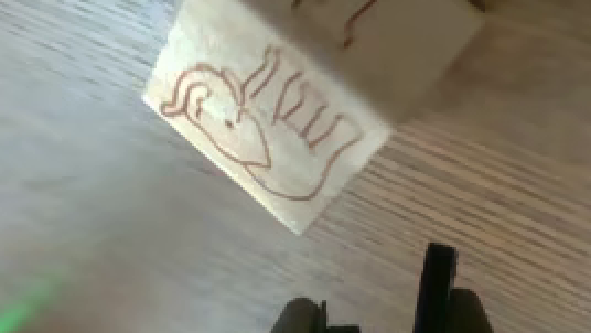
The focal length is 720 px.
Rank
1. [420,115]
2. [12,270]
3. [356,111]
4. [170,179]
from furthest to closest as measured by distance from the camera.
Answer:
[12,270] → [170,179] → [420,115] → [356,111]

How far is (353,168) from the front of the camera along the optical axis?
0.087 meters

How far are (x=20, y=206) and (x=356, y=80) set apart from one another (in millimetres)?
163

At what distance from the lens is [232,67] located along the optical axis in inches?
3.49

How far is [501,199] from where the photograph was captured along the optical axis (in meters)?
0.118

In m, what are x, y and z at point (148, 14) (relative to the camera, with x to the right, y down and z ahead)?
(-0.028, -0.030, 0.139)

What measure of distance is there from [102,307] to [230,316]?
5.8cm

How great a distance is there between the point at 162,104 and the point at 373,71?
3.2cm

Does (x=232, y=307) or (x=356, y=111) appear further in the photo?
(x=232, y=307)

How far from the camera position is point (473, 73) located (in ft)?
0.350

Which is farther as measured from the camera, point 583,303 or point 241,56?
point 583,303

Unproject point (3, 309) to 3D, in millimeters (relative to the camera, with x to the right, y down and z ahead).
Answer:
(-106, 51, 276)

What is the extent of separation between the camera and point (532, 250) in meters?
0.121

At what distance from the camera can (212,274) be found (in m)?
0.181

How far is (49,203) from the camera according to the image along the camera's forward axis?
20.8cm

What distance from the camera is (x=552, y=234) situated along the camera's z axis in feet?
0.383

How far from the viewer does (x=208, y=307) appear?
0.192m

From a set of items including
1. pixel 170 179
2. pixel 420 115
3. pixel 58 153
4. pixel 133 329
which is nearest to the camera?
pixel 420 115

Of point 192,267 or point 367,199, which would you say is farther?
point 192,267

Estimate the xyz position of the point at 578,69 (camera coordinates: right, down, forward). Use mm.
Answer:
(40, -13, 97)

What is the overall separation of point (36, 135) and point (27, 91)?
0.047 feet

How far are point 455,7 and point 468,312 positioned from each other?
0.041 meters

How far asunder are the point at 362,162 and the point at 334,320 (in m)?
0.086
